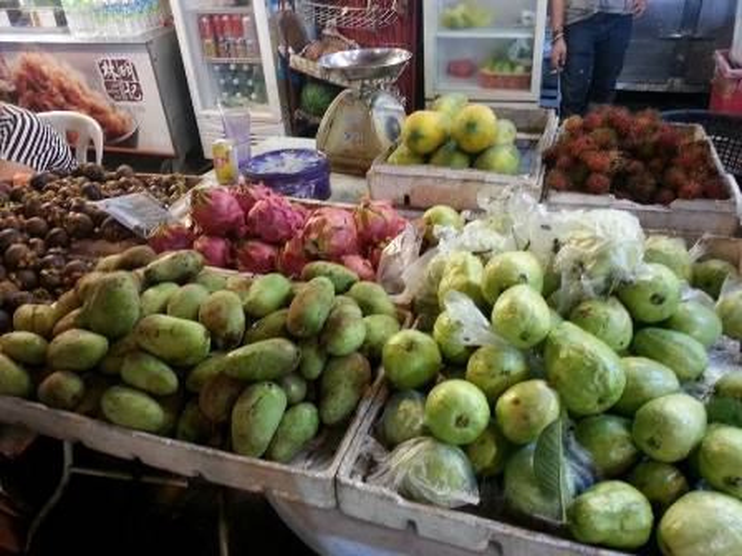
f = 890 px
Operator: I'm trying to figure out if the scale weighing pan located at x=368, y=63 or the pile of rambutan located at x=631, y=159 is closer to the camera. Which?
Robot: pile of rambutan
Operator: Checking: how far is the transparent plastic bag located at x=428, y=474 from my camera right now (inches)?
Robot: 54.0
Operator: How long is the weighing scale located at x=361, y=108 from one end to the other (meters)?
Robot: 0.338
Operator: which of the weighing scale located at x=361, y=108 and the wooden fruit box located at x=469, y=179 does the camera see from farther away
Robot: weighing scale
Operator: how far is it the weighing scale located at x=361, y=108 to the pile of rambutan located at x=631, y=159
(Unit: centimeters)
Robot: 72.1
